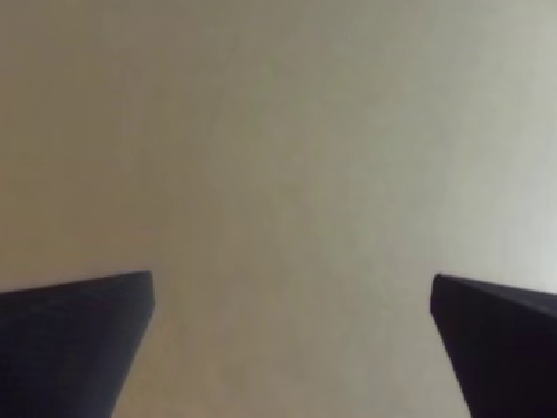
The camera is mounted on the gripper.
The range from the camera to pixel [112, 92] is 12.0 inches.
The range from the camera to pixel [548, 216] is 15.2 inches.
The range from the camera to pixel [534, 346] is 2.7 inches.
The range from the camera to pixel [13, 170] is 10.7 inches.
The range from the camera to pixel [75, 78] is 11.7 inches.
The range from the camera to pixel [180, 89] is 12.5 inches.
